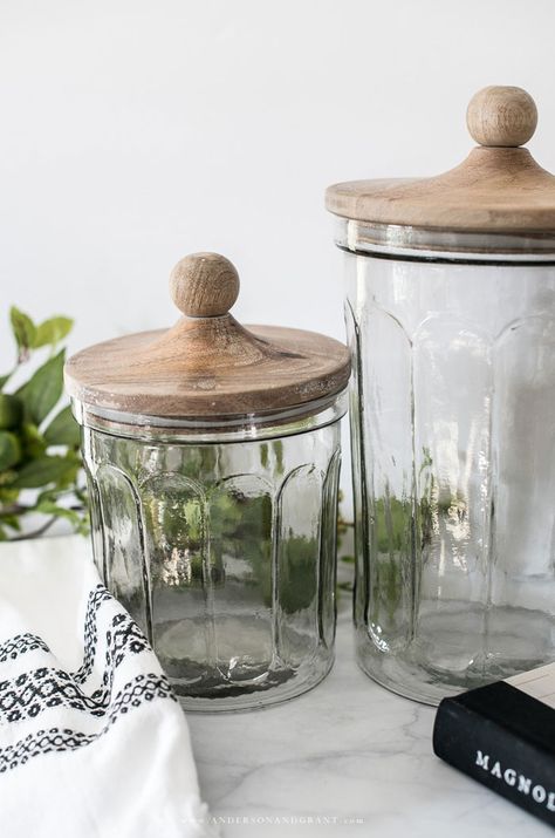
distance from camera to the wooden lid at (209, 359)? 80.1 cm
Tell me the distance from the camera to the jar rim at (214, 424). 77.9 cm
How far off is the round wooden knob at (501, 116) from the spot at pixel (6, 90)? 46.2 cm
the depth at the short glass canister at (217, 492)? 82.1 cm
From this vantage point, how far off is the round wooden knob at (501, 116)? 81.0 cm
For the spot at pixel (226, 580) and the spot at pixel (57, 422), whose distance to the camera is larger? the spot at pixel (57, 422)
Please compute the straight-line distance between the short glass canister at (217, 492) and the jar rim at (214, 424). 5.4 cm
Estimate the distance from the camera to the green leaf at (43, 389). 109.3 cm
